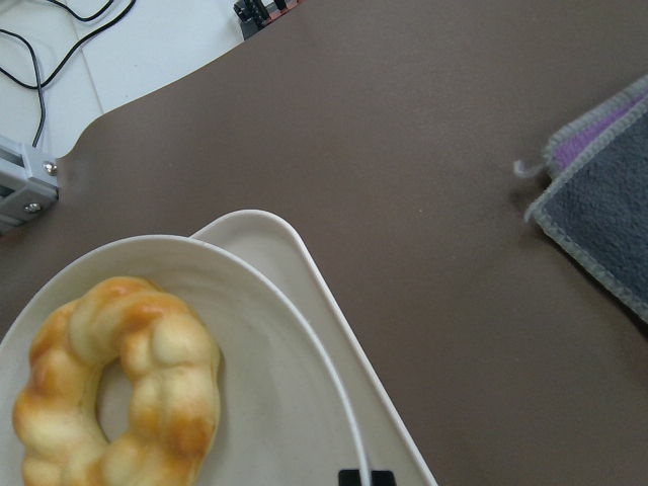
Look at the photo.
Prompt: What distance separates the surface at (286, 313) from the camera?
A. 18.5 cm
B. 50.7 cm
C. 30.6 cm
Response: A.

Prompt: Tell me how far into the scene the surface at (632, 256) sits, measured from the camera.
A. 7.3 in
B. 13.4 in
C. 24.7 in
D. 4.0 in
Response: A.

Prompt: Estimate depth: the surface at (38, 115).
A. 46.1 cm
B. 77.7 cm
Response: A.

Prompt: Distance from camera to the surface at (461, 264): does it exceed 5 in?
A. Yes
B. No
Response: A.

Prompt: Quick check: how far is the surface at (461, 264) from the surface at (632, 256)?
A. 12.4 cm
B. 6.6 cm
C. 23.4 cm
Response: B.

